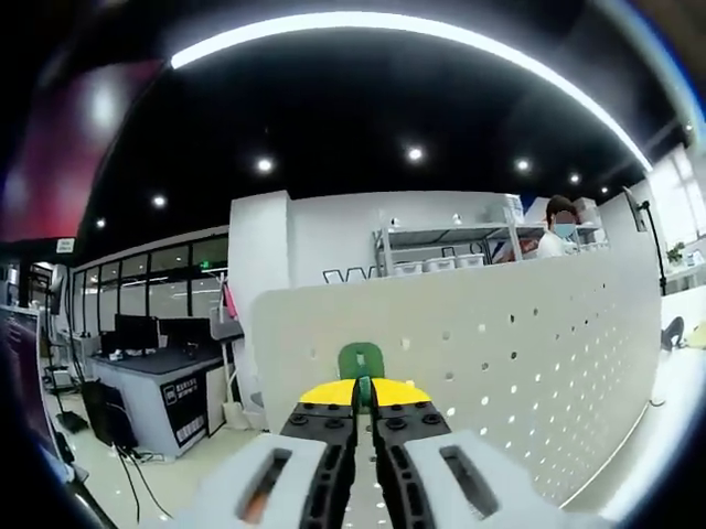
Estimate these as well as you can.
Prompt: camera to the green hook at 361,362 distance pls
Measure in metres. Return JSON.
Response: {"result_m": 0.120}

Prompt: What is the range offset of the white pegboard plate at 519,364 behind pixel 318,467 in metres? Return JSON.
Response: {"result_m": 0.082}

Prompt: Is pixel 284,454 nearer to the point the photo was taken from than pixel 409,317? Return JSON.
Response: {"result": true}

